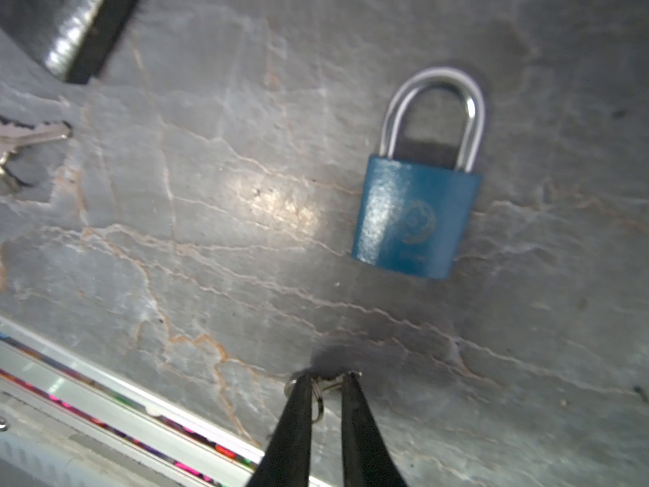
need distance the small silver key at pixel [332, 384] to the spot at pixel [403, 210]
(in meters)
0.07 meters

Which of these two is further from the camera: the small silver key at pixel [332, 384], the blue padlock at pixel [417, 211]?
the small silver key

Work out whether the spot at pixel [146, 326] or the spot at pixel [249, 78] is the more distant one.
the spot at pixel [146, 326]

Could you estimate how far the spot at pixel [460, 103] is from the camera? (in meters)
0.06 meters

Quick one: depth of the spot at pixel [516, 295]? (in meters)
0.07 meters

